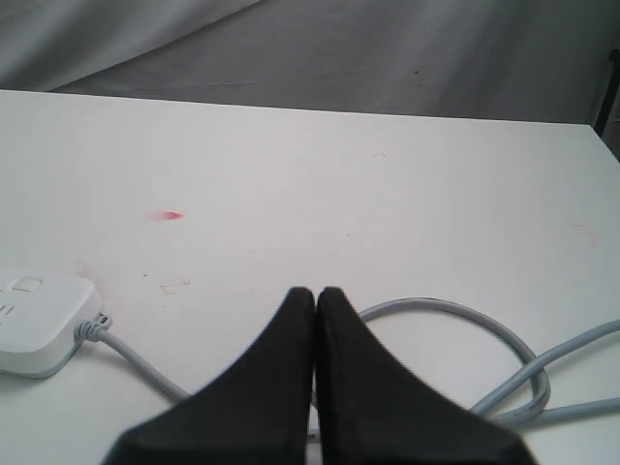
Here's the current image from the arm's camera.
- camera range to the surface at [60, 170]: 53cm.
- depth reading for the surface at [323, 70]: 117cm.
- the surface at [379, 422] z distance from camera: 6cm.
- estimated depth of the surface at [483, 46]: 111cm.
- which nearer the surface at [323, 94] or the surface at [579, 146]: The surface at [579, 146].
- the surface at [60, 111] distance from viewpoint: 67cm.
